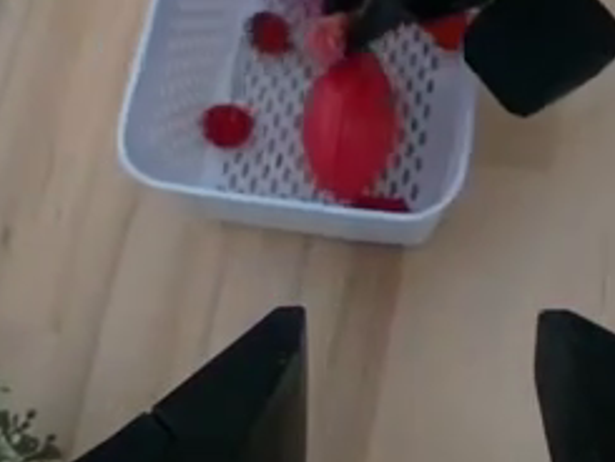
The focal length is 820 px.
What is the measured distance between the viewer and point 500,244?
0.400 metres

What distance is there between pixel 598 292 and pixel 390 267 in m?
0.102

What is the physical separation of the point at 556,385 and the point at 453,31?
32.3cm

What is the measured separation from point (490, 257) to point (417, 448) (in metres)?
0.099

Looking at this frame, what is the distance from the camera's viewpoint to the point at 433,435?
38.2 cm

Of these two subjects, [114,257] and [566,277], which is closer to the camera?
[566,277]

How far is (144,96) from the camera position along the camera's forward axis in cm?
37.9

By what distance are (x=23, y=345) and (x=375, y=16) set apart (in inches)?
9.59

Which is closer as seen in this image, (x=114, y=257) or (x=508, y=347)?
(x=508, y=347)

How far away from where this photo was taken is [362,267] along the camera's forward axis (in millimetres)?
408

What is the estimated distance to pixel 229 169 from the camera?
0.426m

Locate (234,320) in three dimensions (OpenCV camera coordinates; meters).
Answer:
(-0.036, 0.044, 0.411)

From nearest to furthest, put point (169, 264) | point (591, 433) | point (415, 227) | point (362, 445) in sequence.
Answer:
point (591, 433) → point (415, 227) → point (362, 445) → point (169, 264)

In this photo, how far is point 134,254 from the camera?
42.8 cm

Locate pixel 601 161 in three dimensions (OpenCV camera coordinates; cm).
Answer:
(14.9, -3.5, 40.3)

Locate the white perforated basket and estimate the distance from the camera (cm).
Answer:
(169, 79), 40.4 cm

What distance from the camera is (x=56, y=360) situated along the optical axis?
16.53 inches

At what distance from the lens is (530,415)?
1.237ft
